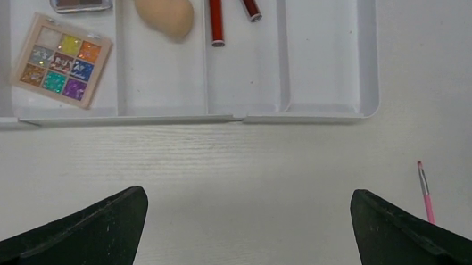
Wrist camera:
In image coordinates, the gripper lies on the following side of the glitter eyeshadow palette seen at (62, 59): right.
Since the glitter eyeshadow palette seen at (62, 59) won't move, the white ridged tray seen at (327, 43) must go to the left in the image to meet it.
